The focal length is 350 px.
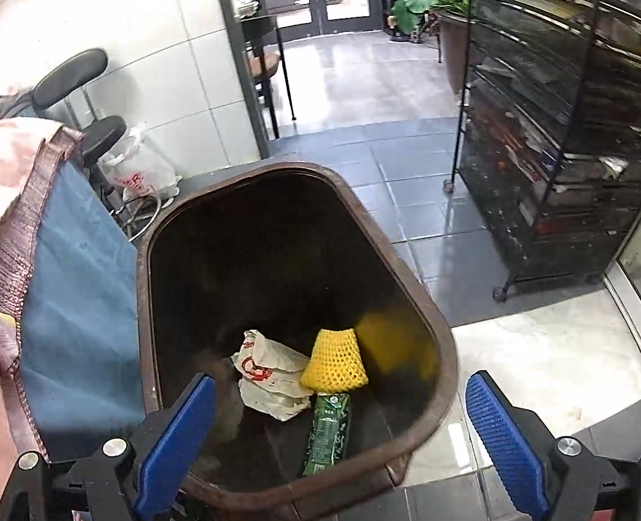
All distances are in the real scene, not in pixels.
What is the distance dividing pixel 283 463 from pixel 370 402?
0.16m

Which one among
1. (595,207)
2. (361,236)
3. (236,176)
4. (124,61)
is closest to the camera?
(361,236)

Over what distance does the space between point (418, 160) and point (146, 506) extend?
1.32m

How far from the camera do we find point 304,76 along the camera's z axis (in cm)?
250.7

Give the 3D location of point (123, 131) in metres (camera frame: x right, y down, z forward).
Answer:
(-0.616, -0.409, 0.896)

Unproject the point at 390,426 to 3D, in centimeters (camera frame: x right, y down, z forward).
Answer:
(9.6, 23.2, 43.8)

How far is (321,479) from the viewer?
0.16m

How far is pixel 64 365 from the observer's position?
0.21 m

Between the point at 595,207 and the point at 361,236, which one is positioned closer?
the point at 361,236

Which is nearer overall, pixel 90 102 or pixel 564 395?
pixel 564 395

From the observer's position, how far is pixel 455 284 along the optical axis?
2.777 feet

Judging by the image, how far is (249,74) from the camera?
3.689 feet

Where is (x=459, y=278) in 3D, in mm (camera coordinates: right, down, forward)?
(364, 44, 856)

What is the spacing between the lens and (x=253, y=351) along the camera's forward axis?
0.47 m

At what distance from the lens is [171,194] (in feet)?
4.23

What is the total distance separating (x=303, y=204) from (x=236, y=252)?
10.2 cm

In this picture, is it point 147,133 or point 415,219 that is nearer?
point 415,219

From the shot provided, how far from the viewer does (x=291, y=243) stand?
1.384 ft

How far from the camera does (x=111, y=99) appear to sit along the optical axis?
106.1 cm

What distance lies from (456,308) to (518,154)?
402mm

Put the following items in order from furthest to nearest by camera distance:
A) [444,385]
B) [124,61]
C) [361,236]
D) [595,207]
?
[124,61] > [595,207] > [361,236] > [444,385]

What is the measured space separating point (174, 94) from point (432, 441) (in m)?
1.36

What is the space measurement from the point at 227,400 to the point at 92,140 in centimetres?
91.6
